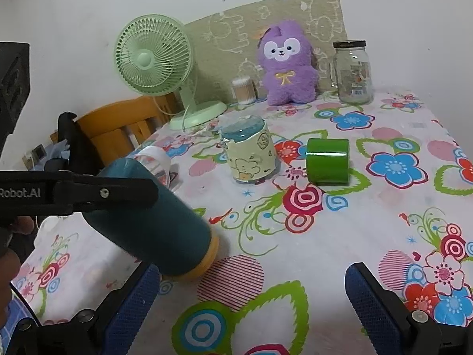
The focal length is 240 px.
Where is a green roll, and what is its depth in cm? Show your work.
Position in the image: (327, 156)
Edges: (327, 138), (327, 183)
Size in the image = 183 - 138 = 45 px
True size ≈ 5.0 cm
Depth = focal length · true size / size in the image = 240 · 5.0 / 45 = 26.7 cm
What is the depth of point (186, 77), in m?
0.53
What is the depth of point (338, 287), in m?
0.17
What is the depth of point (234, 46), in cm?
59.9
